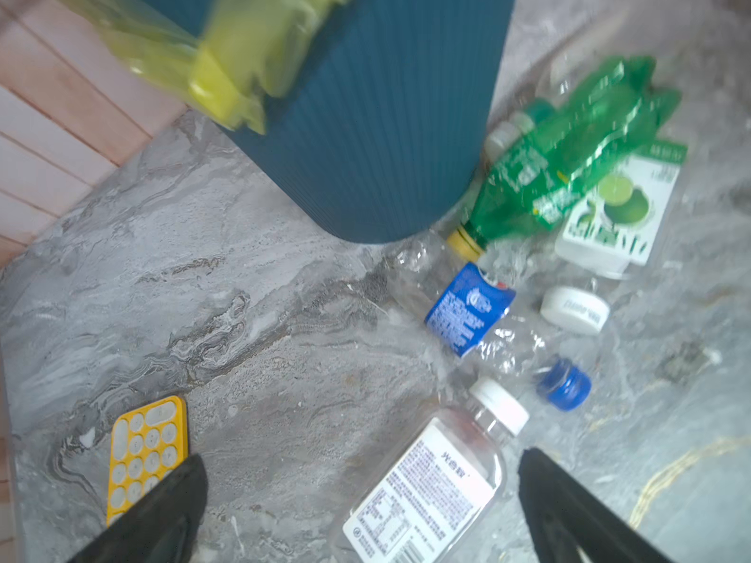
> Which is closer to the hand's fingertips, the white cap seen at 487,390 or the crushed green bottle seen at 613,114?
The white cap
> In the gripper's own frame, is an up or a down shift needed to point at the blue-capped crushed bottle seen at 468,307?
Down
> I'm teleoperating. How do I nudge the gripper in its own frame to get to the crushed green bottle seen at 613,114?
0.164 m to the right; 0.089 m up; 0.166 m forward
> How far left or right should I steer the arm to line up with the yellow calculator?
0.204 m to the left
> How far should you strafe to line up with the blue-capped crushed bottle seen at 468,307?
0.079 m to the right
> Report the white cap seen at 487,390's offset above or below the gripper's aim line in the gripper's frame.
0.070 m down
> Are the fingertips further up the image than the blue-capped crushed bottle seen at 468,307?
No
